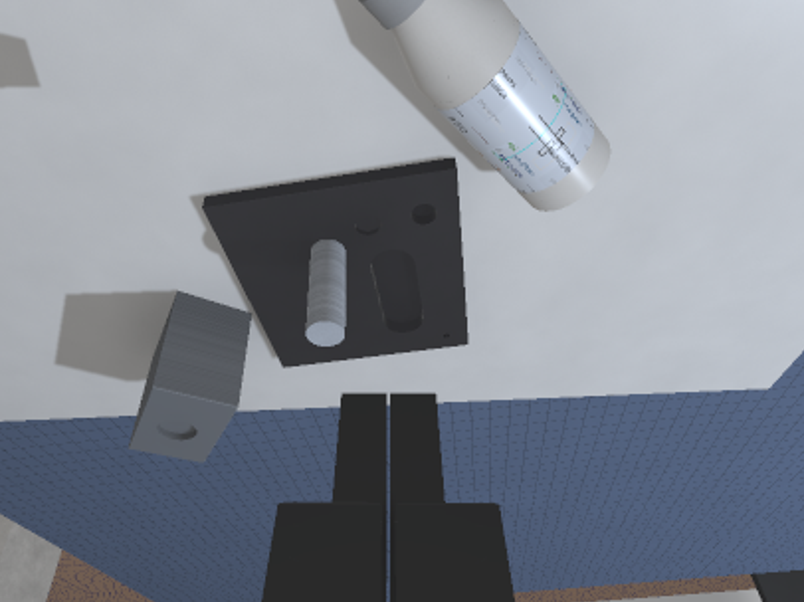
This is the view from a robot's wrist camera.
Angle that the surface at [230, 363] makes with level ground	90 degrees
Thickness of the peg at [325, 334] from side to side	0.8 inches
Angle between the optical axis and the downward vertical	47 degrees
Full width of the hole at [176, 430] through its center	0.9 inches
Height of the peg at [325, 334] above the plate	2.3 inches
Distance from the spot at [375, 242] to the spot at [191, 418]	5.8 inches
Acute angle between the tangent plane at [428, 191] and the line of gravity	90 degrees
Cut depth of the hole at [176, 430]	0.2 inches
